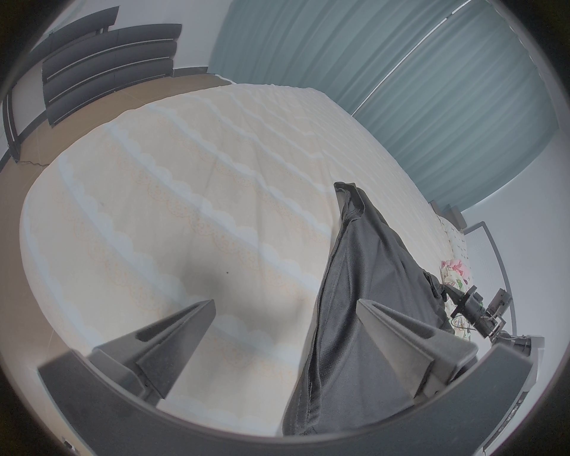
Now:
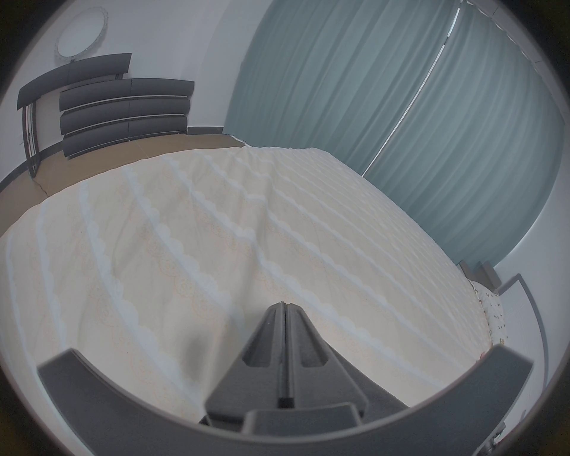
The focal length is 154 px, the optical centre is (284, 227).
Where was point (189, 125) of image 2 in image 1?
[175, 67]
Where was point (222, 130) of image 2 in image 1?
[206, 70]
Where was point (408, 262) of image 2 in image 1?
[388, 174]
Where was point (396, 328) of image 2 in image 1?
[384, 195]
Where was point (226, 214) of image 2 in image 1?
[295, 124]
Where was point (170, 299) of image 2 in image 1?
[295, 153]
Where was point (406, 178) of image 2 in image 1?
[390, 121]
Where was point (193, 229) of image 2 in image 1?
[285, 128]
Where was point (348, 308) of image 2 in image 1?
[360, 175]
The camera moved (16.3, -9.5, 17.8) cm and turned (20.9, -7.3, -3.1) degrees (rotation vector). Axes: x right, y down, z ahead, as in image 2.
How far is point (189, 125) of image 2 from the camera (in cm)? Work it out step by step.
Match in image 1: (175, 67)
Lens distortion: too large to triangulate
Depth by eye ≈ 125.9 cm
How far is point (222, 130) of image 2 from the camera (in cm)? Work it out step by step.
Match in image 1: (206, 70)
Lens distortion: too large to triangulate
Depth by eye ≈ 165.8 cm
